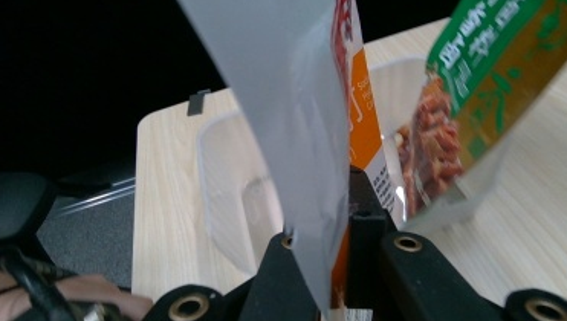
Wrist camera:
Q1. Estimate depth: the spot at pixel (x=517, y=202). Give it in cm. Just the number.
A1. 29.7

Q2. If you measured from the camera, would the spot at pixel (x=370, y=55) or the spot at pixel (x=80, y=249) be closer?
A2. spot at pixel (x=370, y=55)

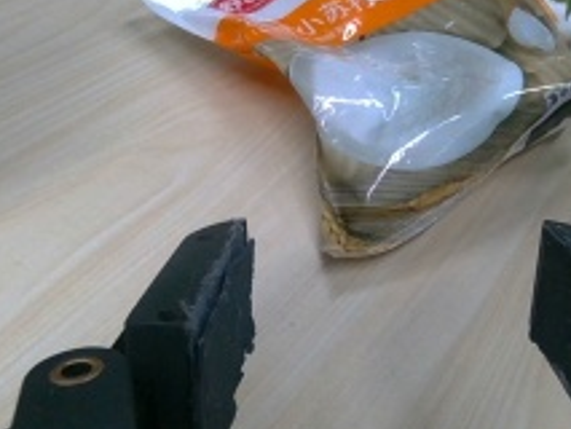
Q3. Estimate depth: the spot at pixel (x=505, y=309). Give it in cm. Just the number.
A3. 19.1

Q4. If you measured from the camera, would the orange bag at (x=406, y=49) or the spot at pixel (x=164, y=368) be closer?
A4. spot at pixel (x=164, y=368)

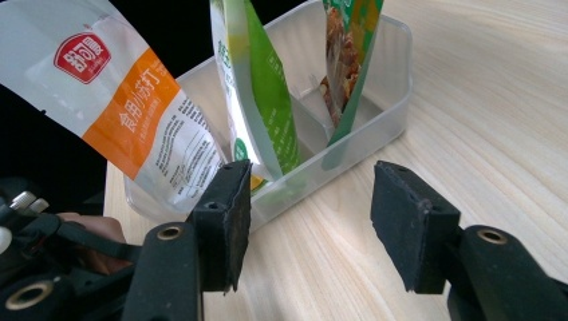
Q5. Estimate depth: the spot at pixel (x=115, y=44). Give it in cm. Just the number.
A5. 20.1

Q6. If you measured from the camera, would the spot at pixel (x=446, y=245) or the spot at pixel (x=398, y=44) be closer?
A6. spot at pixel (x=446, y=245)

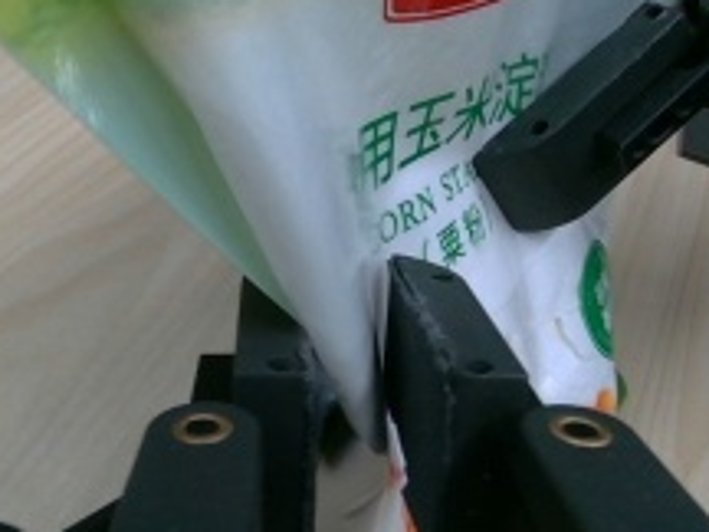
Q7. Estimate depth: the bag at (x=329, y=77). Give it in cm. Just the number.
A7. 8.3

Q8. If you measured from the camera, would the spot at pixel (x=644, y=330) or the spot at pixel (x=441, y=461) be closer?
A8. spot at pixel (x=441, y=461)

